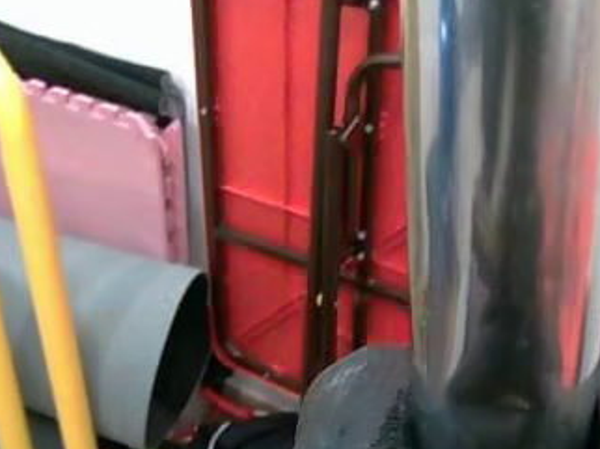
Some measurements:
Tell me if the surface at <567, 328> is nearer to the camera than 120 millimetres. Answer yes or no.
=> yes
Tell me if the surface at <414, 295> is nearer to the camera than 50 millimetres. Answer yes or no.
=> no
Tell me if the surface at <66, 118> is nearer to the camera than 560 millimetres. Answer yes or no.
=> no
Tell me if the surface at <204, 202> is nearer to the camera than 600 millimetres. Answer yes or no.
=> no
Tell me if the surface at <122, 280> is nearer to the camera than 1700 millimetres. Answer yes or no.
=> yes
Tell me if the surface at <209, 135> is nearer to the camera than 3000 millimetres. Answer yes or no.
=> yes
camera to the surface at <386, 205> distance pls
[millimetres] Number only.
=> 935
